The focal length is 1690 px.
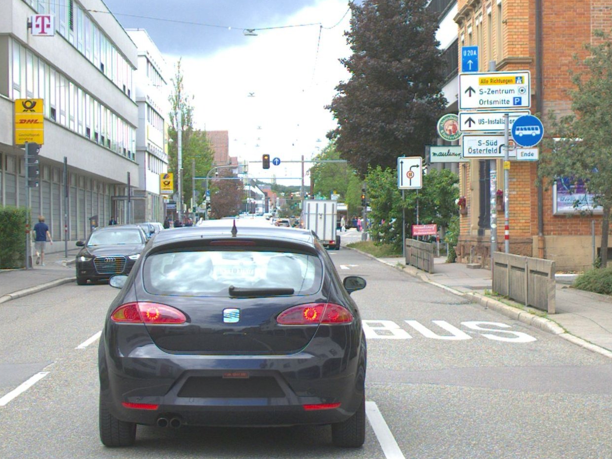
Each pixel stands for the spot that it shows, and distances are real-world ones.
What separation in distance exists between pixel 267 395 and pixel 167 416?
0.61 meters

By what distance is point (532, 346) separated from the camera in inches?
801

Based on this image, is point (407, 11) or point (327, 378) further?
point (407, 11)

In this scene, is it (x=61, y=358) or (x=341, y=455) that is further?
(x=61, y=358)

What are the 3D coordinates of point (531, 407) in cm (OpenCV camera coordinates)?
(185, 145, 1379)

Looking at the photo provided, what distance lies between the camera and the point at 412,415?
1308 cm

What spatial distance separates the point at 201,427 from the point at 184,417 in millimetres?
172

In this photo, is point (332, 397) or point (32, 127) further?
point (32, 127)

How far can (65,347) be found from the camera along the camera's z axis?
65.5ft

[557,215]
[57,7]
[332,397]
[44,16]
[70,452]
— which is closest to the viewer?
[332,397]

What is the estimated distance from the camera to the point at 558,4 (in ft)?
136

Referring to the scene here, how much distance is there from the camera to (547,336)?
2241 cm

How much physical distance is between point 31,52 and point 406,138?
1646 centimetres

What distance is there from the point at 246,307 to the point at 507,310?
1869 cm

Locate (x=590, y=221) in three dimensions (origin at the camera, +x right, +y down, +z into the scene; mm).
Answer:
(7009, -195, 41533)

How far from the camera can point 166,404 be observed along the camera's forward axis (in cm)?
1009

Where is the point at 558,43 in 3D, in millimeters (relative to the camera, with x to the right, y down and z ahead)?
(6181, -4542, 41431)

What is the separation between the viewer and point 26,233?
1918 inches

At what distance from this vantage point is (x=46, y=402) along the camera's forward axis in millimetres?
13861

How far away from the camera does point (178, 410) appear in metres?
10.0

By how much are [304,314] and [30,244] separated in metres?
39.6

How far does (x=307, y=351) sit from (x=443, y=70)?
209ft

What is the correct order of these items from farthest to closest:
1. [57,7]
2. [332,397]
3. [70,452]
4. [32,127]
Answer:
[57,7] > [32,127] > [70,452] > [332,397]
